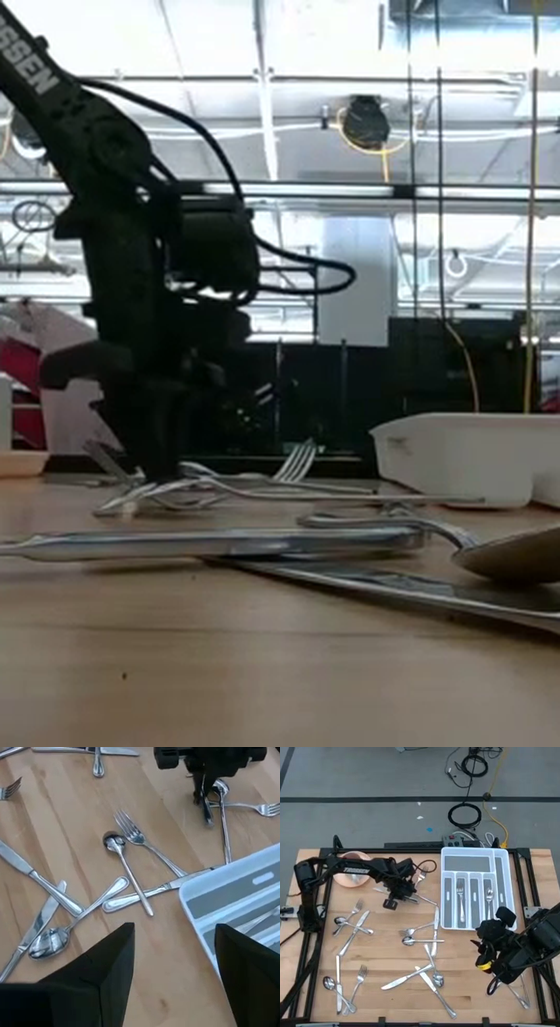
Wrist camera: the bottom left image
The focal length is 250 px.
Input: depth from camera for the fork @ (264,807)
(Unit: cm) A rough figure will do.
Output: 47 centimeters
Input: What's the spatial distance between the fork @ (264,807) and the surface at (122,822) in cm? A rough figure will do.
Output: 27 centimeters
Input: Please determine whether the surface at (130,784) is closer to the camera than the surface at (72,900). Answer yes or no.
Output: no
Input: Check: the surface at (244,951) nearer than 4.3 centimeters to camera? Answer yes or no.
Output: no
Input: distance camera the surface at (77,830)
(Unit: cm) A rough figure will do.
Output: 45 centimeters
Input: need distance the surface at (130,784) to the surface at (154,1008)
(Unit: cm) A rough figure will do.
Output: 39 centimeters
Input: Please tell me whether the surface at (122,822) or the surface at (154,1008) is farther from the camera.
Output: the surface at (122,822)
Input: In this picture, how far from the camera is the surface at (182,914) in cm? A rough figure will do.
Output: 39 centimeters
